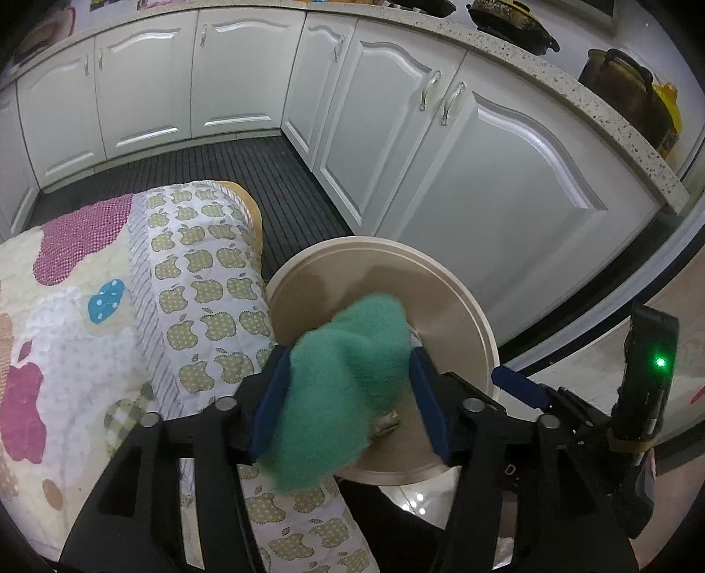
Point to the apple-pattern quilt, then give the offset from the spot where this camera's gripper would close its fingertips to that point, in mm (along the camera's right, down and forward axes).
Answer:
(132, 309), offset (-137, -22, 2)

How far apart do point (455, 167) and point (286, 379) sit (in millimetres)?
534

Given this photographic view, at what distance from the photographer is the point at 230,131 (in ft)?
3.583

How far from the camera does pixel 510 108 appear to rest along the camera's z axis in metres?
0.331

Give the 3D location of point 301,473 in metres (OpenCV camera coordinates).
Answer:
(-0.020, 0.077, 0.093)

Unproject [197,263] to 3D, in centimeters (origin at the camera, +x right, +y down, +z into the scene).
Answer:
(-10.1, -1.6, 16.1)

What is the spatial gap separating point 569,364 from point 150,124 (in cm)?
156.9

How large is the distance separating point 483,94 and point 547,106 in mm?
132

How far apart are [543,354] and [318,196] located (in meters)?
0.940

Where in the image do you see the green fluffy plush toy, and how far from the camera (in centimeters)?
(344,392), 11.1 centimeters

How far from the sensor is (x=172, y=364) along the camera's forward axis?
0.126 m

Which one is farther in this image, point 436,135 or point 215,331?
point 436,135

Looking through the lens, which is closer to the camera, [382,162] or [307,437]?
[307,437]

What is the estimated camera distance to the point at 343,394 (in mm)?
110

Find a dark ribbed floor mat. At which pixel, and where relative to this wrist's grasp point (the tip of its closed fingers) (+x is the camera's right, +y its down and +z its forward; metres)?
[198,163], offset (-0.667, -0.590, 0.856)

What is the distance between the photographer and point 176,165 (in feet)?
3.100

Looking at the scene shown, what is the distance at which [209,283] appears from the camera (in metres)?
0.157

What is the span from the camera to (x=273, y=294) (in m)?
0.243

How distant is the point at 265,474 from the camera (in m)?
0.108

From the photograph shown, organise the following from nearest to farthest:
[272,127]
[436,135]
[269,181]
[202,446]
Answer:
[202,446] → [436,135] → [269,181] → [272,127]
